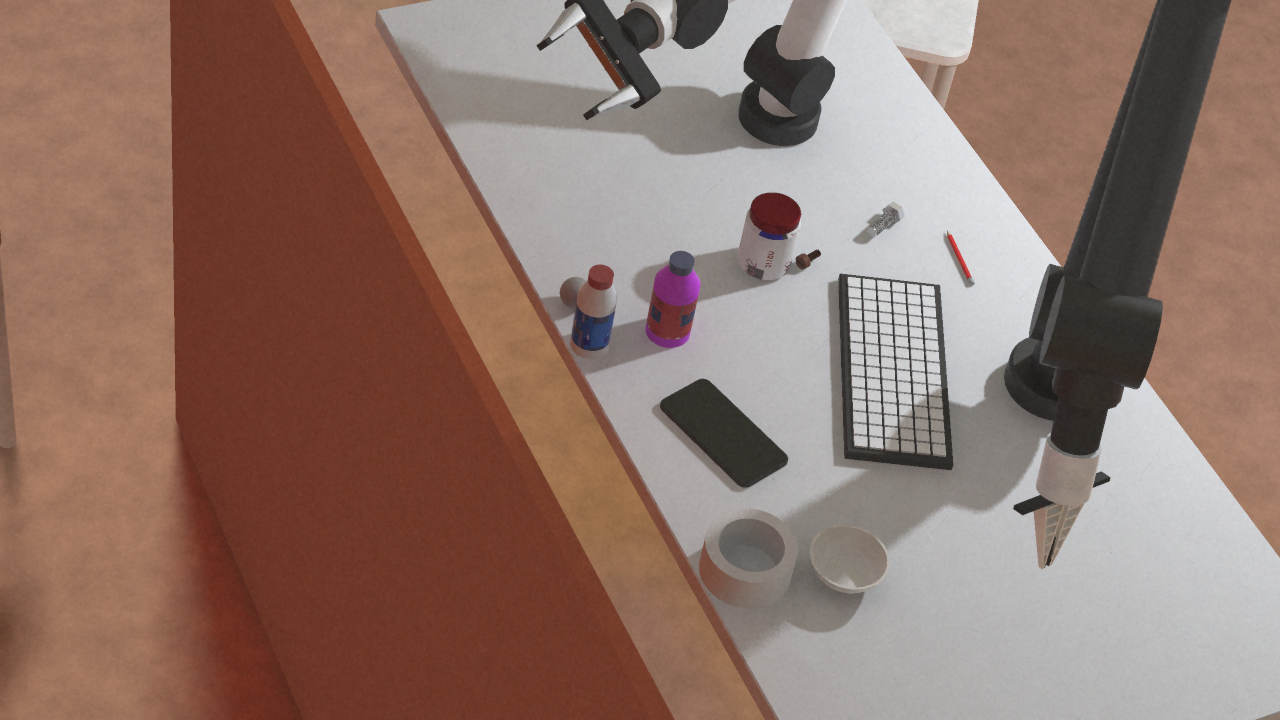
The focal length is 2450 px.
> Estimate depth: the bolt near <806, 259>.
3.12 m.
> Estimate depth: the keyboard near <894, 372>.
3.01 m.
> How far away from the viewer does the bowl near <849, 558> sit?
2.82 m.
> Less than 5 m between the lens and the phone near <724, 433>? Yes or no?
Yes.
> Can you measure the phone near <724, 433> to the spot at <561, 364>?
1.12 m.
